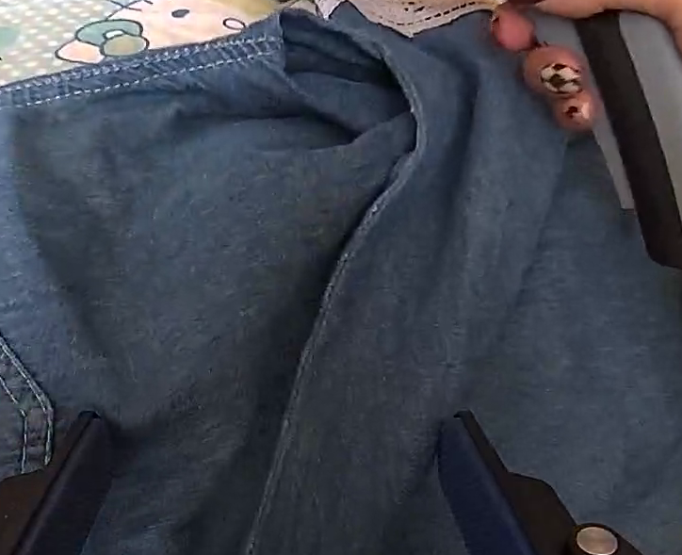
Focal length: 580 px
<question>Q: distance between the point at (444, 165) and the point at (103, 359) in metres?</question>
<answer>0.103 metres</answer>
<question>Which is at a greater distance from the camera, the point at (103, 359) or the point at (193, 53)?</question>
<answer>the point at (193, 53)</answer>
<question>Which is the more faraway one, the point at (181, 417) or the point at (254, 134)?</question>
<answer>the point at (254, 134)</answer>
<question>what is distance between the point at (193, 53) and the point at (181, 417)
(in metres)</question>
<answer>0.110 metres</answer>
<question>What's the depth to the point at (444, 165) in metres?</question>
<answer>0.159 metres</answer>
